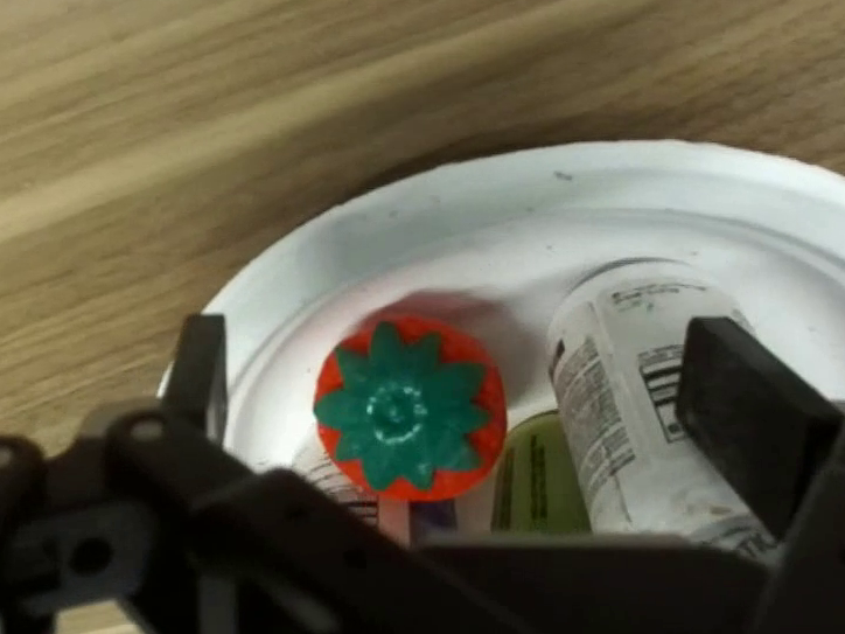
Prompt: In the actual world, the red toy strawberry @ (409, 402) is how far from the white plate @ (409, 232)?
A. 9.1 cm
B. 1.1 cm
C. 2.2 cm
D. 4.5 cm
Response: D

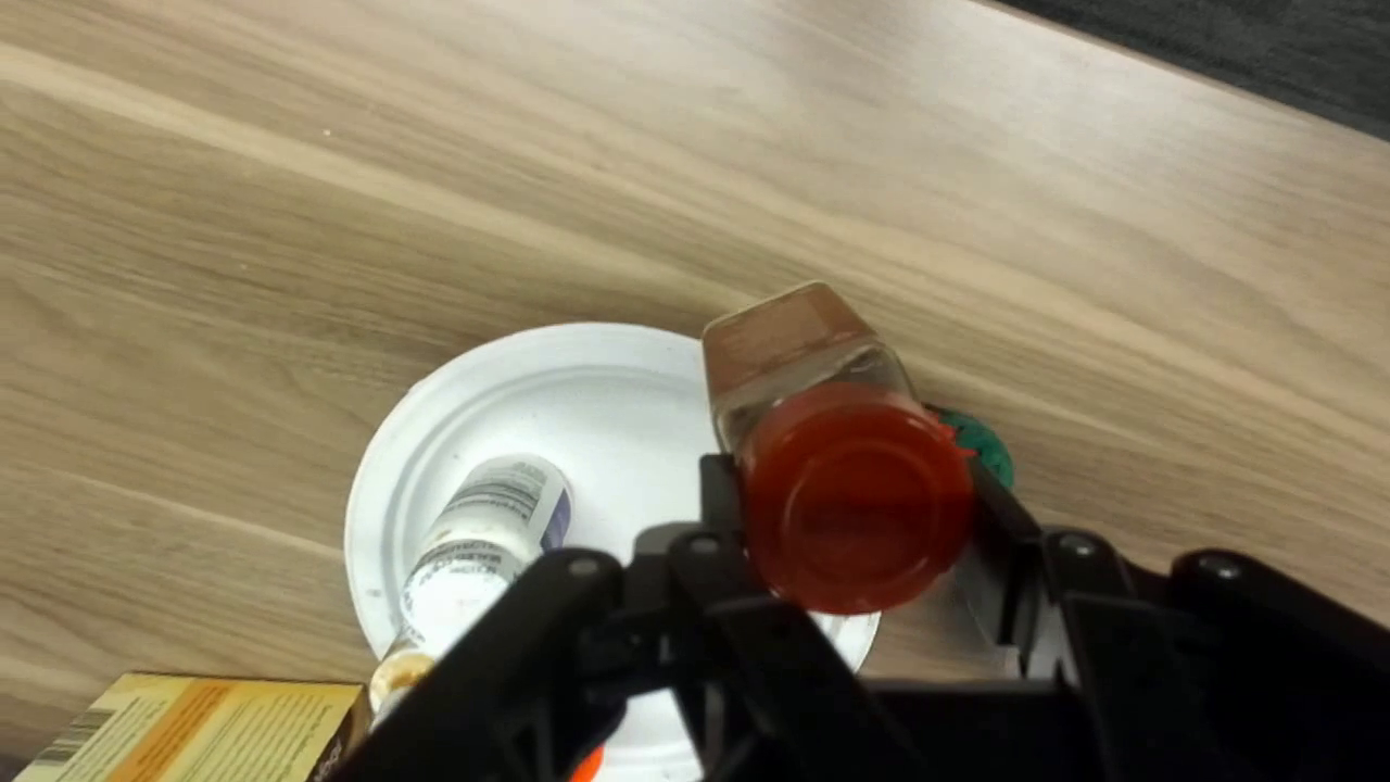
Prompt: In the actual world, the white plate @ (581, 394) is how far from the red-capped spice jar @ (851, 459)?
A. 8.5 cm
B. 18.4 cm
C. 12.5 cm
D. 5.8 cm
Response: B

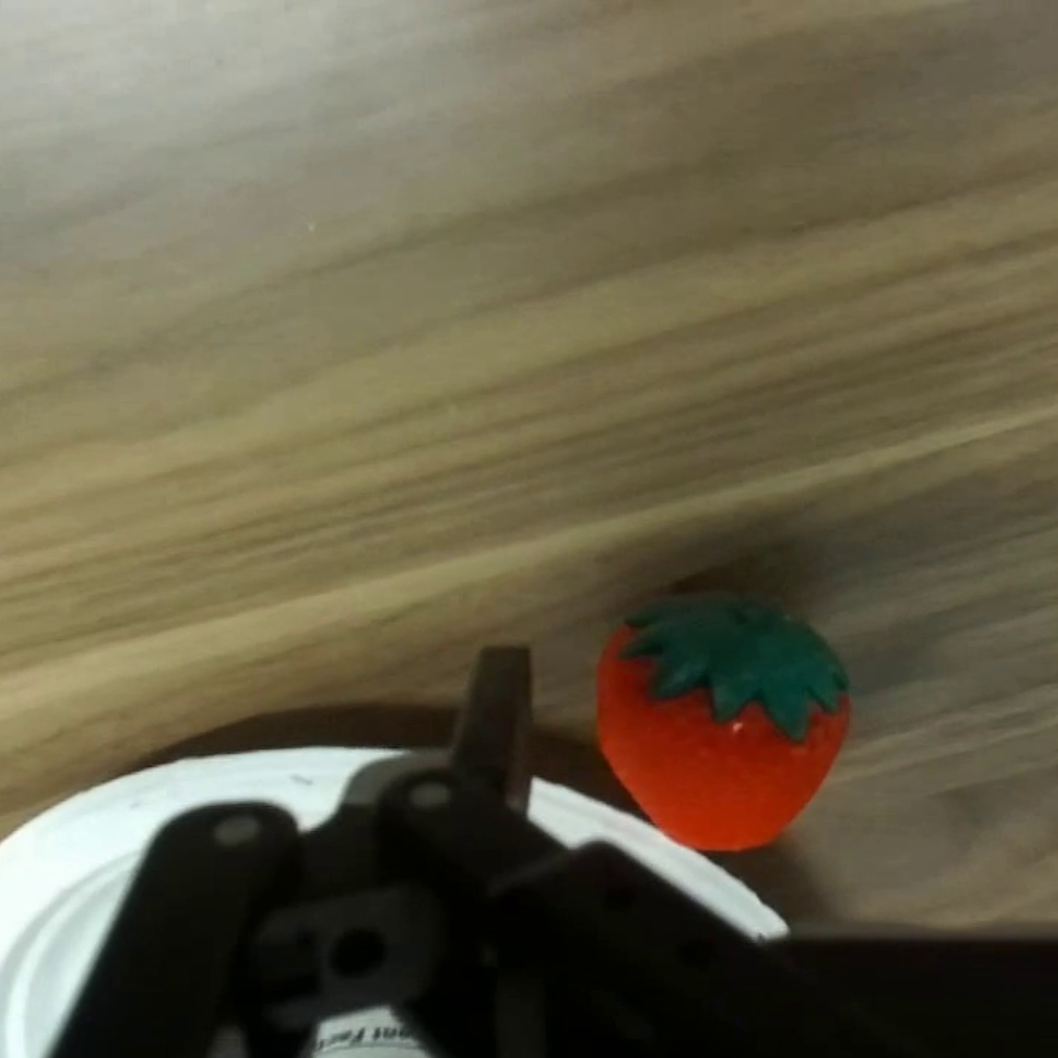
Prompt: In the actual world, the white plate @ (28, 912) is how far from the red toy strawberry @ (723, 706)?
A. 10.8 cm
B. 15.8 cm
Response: B

